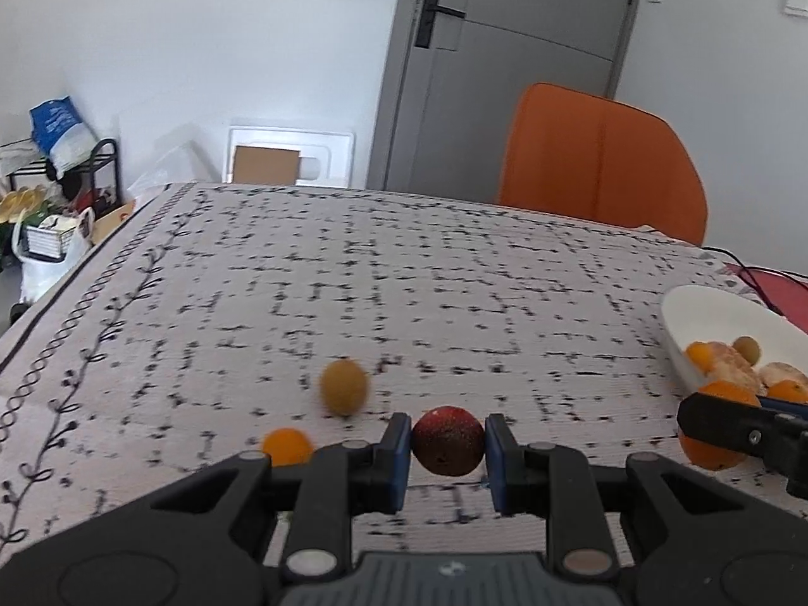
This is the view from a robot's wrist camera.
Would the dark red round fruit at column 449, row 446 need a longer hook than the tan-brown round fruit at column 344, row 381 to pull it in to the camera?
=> no
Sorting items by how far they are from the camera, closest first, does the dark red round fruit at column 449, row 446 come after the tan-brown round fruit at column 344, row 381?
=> no
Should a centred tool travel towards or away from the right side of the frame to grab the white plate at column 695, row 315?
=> towards
